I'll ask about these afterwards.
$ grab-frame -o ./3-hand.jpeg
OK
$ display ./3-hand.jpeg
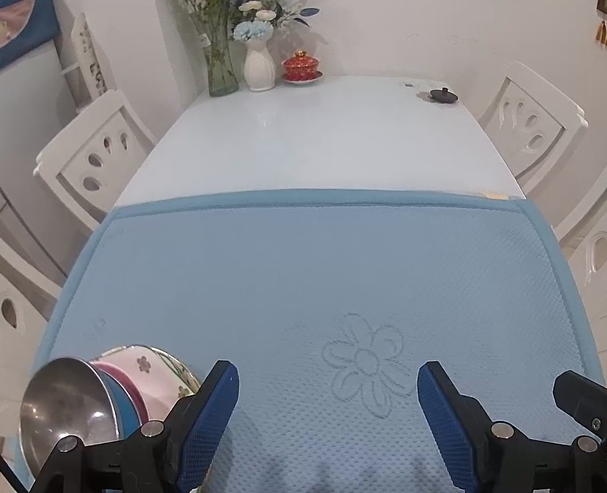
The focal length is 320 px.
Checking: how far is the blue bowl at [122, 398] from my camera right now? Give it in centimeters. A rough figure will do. 17 centimeters
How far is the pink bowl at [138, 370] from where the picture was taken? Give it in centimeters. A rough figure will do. 26 centimeters
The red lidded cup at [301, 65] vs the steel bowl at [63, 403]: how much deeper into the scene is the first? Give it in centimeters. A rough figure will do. 60 centimeters
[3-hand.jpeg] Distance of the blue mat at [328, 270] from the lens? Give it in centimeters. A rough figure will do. 37 centimeters
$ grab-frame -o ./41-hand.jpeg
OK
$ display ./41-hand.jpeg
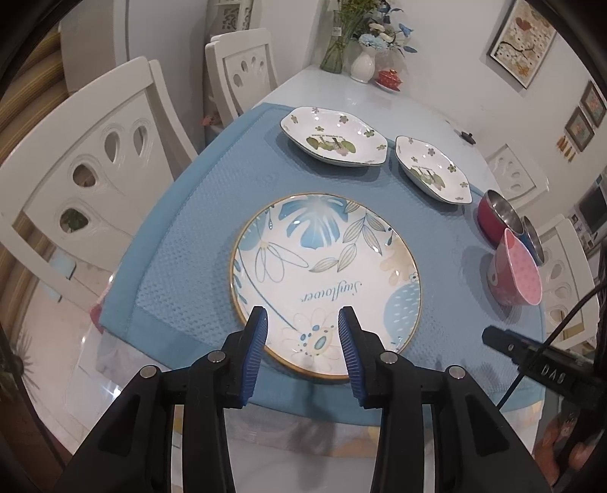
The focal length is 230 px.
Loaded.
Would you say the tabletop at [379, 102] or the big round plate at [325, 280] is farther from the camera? the tabletop
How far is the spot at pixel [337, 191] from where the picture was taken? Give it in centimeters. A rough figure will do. 31 centimeters
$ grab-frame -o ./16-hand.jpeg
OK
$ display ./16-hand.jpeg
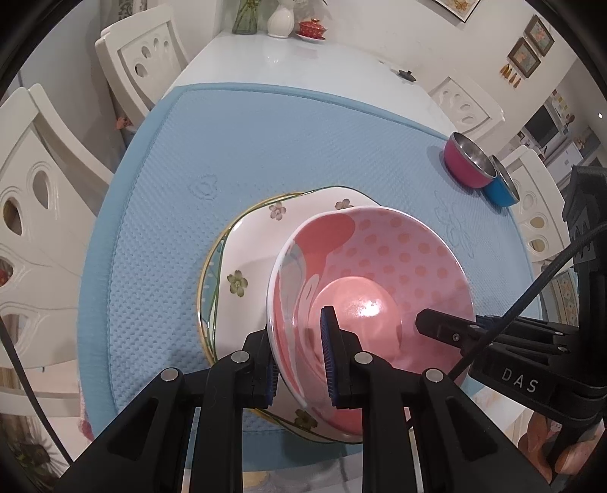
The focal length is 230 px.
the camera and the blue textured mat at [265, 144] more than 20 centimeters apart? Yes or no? yes
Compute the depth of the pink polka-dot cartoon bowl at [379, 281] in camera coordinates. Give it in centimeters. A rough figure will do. 15 centimeters
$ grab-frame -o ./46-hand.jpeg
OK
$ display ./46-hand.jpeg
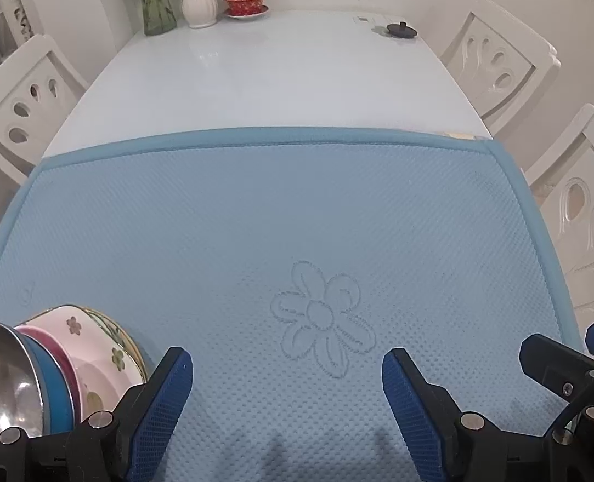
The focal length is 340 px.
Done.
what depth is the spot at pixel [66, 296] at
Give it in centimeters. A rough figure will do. 30 centimeters
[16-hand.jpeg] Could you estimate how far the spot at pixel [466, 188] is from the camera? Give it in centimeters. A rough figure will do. 35 centimeters
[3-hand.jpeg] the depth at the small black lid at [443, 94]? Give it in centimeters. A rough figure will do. 72 centimeters
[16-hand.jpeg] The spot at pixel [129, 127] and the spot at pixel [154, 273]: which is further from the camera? the spot at pixel [129, 127]
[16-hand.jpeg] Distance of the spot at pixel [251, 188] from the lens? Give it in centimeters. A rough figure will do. 22 centimeters
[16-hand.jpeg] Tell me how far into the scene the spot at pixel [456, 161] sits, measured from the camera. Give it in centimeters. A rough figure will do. 32 centimeters
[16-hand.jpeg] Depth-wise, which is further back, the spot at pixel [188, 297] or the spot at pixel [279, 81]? the spot at pixel [279, 81]
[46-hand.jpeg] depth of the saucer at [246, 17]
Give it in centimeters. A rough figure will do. 72 centimeters
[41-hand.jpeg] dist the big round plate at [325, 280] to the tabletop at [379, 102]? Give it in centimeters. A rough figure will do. 68 centimeters
